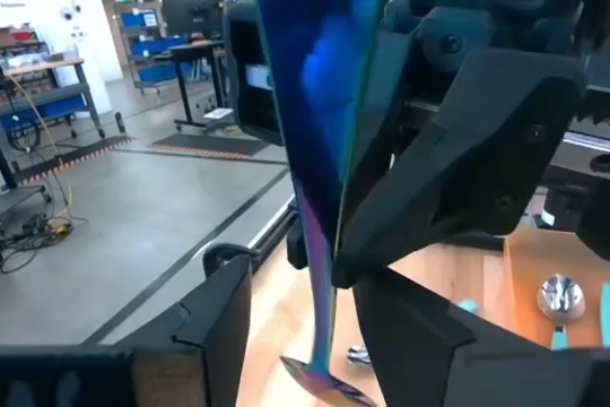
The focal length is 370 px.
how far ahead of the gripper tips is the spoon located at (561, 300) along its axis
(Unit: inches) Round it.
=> 8 inches
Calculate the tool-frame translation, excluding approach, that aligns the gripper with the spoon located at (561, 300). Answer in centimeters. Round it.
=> 26 centimeters right and 14 centimeters down
